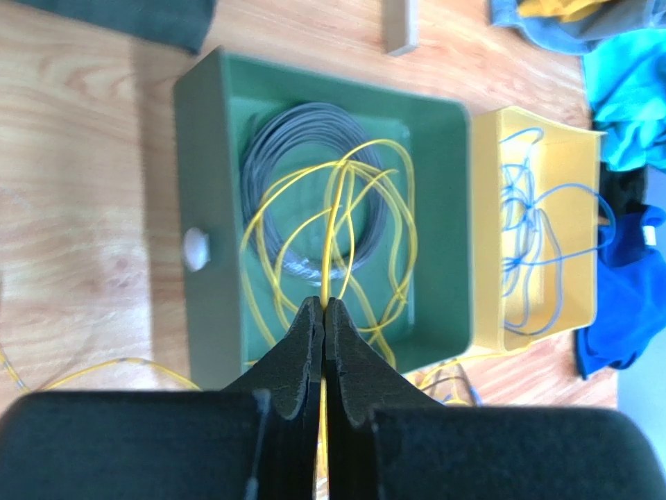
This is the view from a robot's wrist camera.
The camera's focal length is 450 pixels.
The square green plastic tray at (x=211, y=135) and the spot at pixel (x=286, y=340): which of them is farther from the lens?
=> The square green plastic tray at (x=211, y=135) lies farther out.
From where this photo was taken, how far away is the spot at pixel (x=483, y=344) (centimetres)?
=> Looks like 37 centimetres.
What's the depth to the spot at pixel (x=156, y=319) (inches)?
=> The camera is 10 inches from the spot at pixel (x=156, y=319).
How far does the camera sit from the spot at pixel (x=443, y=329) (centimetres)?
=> Roughly 35 centimetres.
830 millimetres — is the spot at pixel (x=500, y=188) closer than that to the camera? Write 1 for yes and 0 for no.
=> 1
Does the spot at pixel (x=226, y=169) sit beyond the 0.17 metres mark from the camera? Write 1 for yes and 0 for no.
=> 1
